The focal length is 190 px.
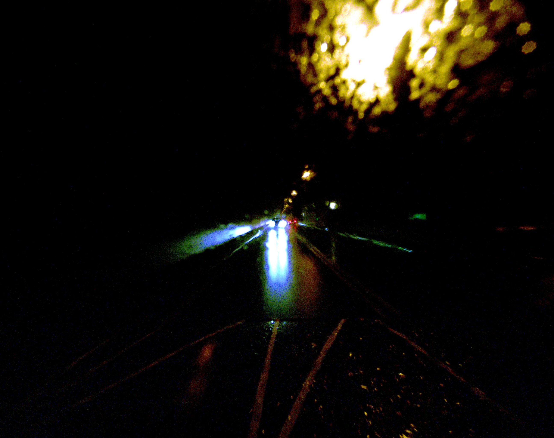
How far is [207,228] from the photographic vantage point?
9.37 m

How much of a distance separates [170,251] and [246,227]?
46.2 ft

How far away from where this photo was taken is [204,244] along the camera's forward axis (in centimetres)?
872

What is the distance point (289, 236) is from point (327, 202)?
1227cm

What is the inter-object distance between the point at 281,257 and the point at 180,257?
3936 millimetres

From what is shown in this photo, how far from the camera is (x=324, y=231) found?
21499mm

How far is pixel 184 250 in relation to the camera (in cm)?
694

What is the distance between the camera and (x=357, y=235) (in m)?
15.3

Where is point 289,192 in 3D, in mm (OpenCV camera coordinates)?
(1546, -3798, 25840)

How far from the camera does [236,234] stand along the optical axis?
15202 millimetres

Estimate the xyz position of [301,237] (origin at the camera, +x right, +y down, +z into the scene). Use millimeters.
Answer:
(1968, 1365, 16323)

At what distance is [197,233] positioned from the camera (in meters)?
8.17

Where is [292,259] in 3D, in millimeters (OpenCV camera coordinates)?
(585, 1553, 7817)

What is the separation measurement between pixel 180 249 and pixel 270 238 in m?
9.51

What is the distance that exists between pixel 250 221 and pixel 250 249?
536 inches

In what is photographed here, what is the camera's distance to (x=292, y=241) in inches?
553

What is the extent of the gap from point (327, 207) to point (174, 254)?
78.4 ft

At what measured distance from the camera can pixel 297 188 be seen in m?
22.9
